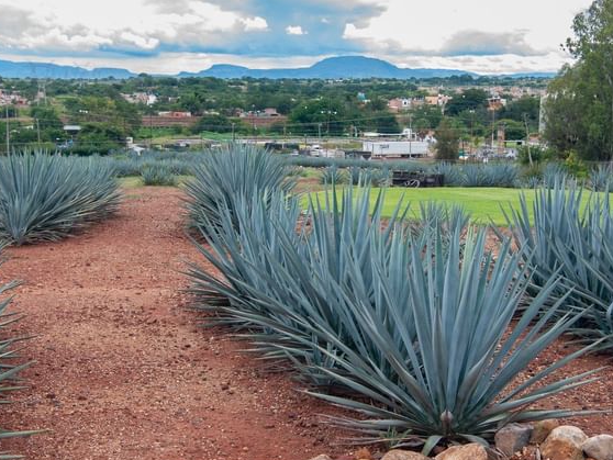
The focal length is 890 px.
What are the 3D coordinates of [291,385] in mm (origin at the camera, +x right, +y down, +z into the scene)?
(-97, 1019, 5789)

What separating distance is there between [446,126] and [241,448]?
58.9m

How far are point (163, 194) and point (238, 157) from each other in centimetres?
509

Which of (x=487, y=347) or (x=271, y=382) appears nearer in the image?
(x=487, y=347)

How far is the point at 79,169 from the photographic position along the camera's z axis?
13.6m

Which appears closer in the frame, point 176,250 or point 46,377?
point 46,377

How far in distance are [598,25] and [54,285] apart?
193ft

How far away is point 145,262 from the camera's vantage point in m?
10.5

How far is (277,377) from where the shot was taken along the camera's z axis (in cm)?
605

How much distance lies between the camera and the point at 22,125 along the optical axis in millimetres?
39659

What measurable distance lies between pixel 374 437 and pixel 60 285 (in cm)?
532

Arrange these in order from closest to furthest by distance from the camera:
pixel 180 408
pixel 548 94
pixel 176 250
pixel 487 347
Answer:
pixel 487 347, pixel 180 408, pixel 176 250, pixel 548 94

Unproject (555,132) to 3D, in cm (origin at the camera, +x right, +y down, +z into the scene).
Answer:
(1750, -689, 6194)

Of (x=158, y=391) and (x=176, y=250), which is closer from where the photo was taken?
(x=158, y=391)

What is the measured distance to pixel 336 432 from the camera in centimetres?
491

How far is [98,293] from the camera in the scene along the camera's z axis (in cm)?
856

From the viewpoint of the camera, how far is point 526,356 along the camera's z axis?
465 centimetres

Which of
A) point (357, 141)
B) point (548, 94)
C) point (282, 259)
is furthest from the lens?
point (548, 94)

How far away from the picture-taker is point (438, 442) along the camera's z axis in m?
4.45

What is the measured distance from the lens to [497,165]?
2826 cm

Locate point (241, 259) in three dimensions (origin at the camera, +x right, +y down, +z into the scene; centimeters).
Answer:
(-53, 24, 721)

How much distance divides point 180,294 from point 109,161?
1029cm

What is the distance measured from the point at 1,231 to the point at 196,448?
8.03m
